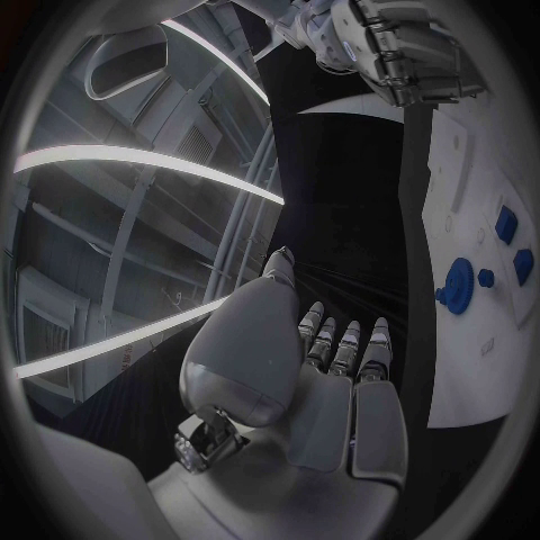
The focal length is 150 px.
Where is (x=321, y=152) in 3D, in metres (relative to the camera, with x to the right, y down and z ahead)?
(0.396, -0.766, 1.067)

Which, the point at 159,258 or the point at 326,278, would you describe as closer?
the point at 326,278

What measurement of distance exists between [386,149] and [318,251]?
2.901 ft

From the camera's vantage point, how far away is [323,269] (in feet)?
4.232

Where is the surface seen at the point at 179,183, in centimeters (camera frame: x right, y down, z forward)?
(-152.4, -114.7, 211.4)

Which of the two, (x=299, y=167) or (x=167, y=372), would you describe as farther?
(x=299, y=167)

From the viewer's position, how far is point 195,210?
2460 mm

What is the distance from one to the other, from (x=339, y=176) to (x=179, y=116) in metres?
2.325

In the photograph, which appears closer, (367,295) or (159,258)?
(367,295)

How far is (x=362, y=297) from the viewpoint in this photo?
0.942 metres

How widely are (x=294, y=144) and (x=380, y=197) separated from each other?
80.6 centimetres

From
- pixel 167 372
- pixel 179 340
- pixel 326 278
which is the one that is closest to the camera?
pixel 167 372

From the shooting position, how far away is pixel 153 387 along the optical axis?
53.7cm

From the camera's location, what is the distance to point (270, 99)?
929 millimetres

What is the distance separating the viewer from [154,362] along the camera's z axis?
68.1 centimetres

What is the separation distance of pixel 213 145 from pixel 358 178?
2.350m

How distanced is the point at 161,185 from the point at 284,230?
1975 millimetres

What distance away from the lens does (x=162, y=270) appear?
2210 millimetres

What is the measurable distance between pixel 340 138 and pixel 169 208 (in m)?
2.457

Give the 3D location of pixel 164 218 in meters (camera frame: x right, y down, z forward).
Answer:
(-1.710, -0.666, 2.054)

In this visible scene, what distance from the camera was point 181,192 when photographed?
2.192 metres

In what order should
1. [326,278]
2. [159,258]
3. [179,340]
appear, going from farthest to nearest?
[159,258], [326,278], [179,340]

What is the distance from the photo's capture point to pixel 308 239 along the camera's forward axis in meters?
1.487
